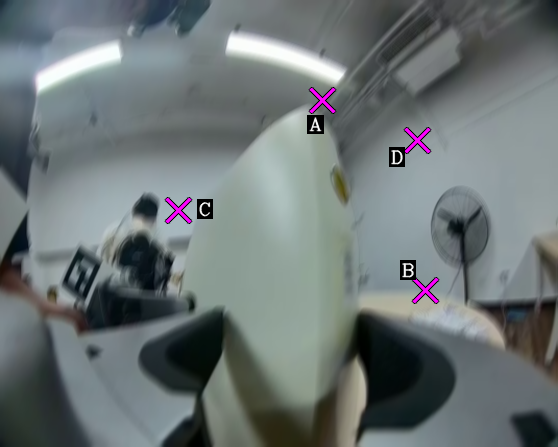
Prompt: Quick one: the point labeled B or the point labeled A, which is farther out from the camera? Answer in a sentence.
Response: The point labeled A is deeper.

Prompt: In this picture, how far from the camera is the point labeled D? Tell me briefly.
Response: About 157 centimeters.

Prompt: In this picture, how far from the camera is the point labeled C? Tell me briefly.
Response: Somewhere near 181 centimeters.

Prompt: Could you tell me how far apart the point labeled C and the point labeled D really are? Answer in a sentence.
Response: They're about 327 centimeters apart.

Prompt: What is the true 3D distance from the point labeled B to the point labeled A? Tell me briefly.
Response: Roughly 311 centimeters in a straight line.

